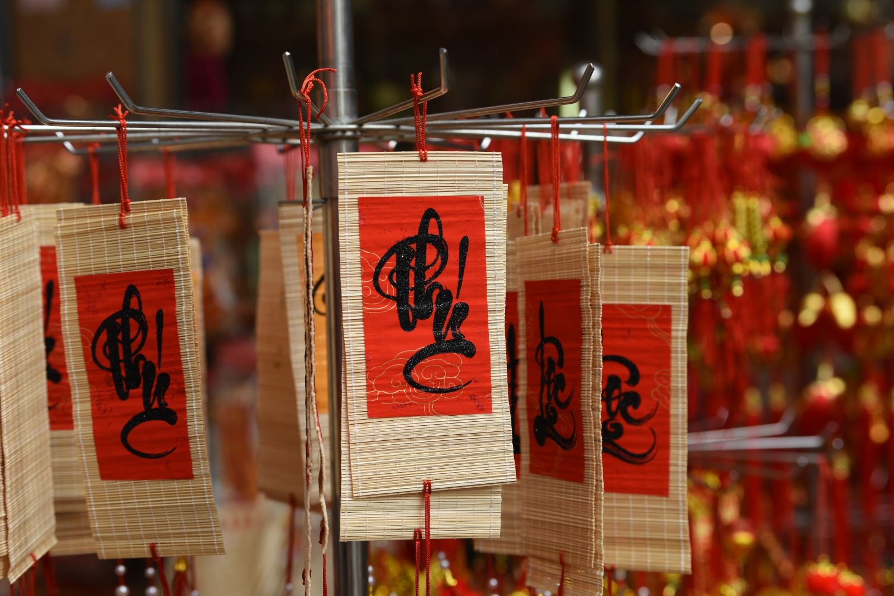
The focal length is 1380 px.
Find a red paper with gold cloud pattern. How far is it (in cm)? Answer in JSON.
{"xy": [424, 305], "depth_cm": 90.4}
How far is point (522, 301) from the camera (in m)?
1.005
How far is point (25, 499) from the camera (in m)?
0.946
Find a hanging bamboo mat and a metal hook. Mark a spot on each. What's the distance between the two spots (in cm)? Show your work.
Hanging bamboo mat: at (139, 499), depth ~ 93.6 cm
Metal hook: at (569, 119), depth ~ 94.1 cm
Gap across the image ~ 39.1 cm
Depth gap = 94.1 - 93.6 = 0.5 cm
Distance = sqrt(gap across the image**2 + depth gap**2) = sqrt(39.1**2 + 0.5**2) = 39.1 cm
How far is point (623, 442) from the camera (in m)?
1.019
